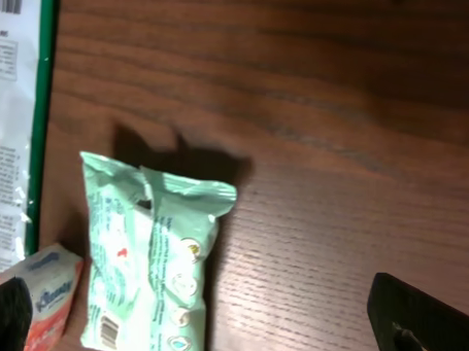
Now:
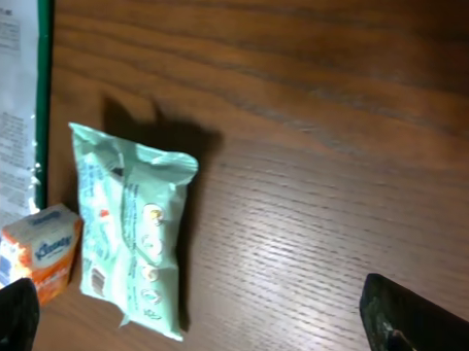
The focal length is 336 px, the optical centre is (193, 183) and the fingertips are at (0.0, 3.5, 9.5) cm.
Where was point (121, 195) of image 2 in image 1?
[150, 230]
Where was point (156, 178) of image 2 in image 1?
[191, 210]
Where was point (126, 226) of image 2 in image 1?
[154, 266]
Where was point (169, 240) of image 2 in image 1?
[202, 278]
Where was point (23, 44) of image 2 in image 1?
[19, 67]
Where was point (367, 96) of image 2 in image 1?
[411, 119]
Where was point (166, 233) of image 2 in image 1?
[201, 270]
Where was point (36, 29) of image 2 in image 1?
[36, 51]
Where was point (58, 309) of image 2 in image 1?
out of view
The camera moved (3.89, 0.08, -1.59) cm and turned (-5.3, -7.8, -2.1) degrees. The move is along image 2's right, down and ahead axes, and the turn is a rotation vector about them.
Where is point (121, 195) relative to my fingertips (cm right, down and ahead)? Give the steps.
Match in image 1: (150, 230)
Lens distortion: small
Corrected for the turn = (150, 230) rotated by (5.3, 7.8, 2.1) degrees = (195, 198)
Shift in x = 195 - 121 = 74 px
Pixels from centre = 195 - 193 = 2 px
Depth = (focal length * move right - pixels from centre * move ahead) / shift = (336 * 3.89 - 2 * (-1.59)) / 74 = (1307.04 - (-3.18)) / 74 = 1310.22 / 74 = 17.7 cm
Right of the camera = (x - centre x) * depth / focal length = (121 - 193) * 17.7 / 336 = -3.8 cm
Down from the camera = (y - centre y) * depth / focal length = (195 - 183) * 17.7 / 336 = 0.6 cm
From the fingertips = (right, down, depth) - fingertips = (-3.8, 0.6, 17.7) - (0.0, 3.5, 9.5) = (-3.8, -2.9, 8.2) cm
Would closing now pinch that exact spot? no
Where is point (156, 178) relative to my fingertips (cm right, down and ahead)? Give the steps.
Match in image 1: (191, 210)
Lens distortion: small
Corrected for the turn = (191, 210) rotated by (5.3, 7.8, 2.1) degrees = (237, 180)
Shift in x = 237 - 156 = 81 px
Pixels from centre = 237 - 193 = 44 px
Depth = (focal length * move right - pixels from centre * move ahead) / shift = (336 * 3.89 - 44 * (-1.59)) / 81 = (1307.04 - (-69.96)) / 81 = 1377 / 81 = 17.0 cm
Right of the camera = (x - centre x) * depth / focal length = (156 - 193) * 17.0 / 336 = -1.9 cm
Down from the camera = (y - centre y) * depth / focal length = (178 - 183) * 17.0 / 336 = -0.3 cm
From the fingertips = (right, down, depth) - fingertips = (-1.9, -0.3, 17.0) - (0.0, 3.5, 9.5) = (-1.9, -3.8, 7.5) cm
Would closing now pinch that exact spot? no
